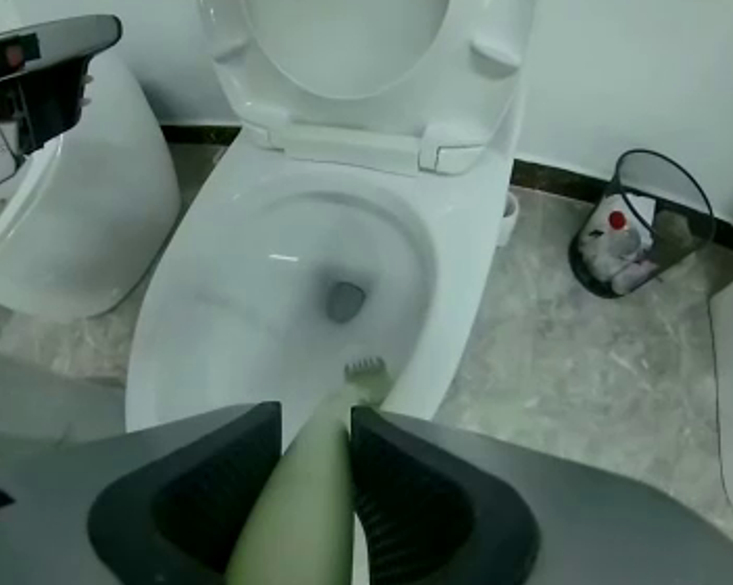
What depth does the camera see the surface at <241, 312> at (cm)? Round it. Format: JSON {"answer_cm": 41}
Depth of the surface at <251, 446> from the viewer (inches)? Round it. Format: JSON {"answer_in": 4}
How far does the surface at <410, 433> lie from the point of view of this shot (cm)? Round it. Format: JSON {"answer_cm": 9}
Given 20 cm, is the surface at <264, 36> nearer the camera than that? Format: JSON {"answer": false}
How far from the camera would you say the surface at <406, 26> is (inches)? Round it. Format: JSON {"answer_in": 10}
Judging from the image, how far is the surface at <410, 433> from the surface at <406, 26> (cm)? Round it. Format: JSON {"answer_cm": 35}
